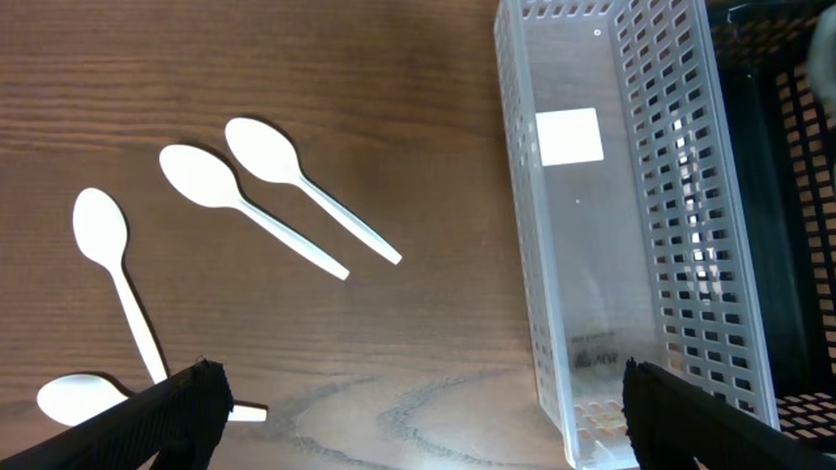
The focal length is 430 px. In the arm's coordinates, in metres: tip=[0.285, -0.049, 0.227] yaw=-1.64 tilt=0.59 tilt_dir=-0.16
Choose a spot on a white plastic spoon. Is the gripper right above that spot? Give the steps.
White plastic spoon: pixel (80, 393)
Where the gripper would land: (399, 318)
Error right in the image ≈ -0.237 m
Error up in the image ≈ -0.057 m
Image right, in the arm's axes = (cos(yaw), sin(yaw)) = (cos(-1.64), sin(-1.64)) = (-0.069, -0.998)
Image up, in the arm's axes = (-sin(yaw), cos(yaw)) = (0.998, -0.069)
Move = error right · image right + error up · image up = -0.237 · (-0.069, -0.998) + (-0.057) · (0.998, -0.069) = (-0.041, 0.240) m
Target = tip + move = (0.285, -0.049) + (-0.041, 0.240) = (0.244, 0.191) m
Length of the move = √((-0.041)² + 0.240²) = 0.243 m
Lined up (within 0.02 m)? 0.243 ≥ 0.02, so no
